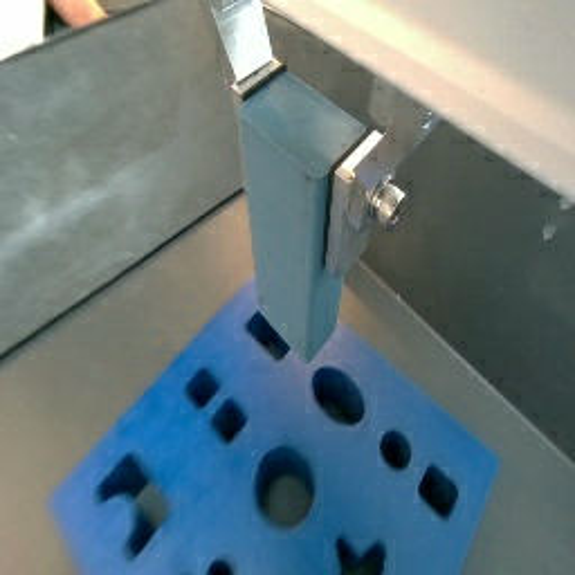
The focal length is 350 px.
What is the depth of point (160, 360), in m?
0.35
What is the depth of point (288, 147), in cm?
11.1
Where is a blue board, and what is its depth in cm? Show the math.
Location: (243, 457)
Endpoints: (111, 430), (463, 430)
Apparent size = 463 − 111 = 352 px
Physical size ≈ 26.2 cm
Depth = focal length × physical size / apparent size = 350 × 26.2 / 352 = 26.1 cm
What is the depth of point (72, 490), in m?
0.24
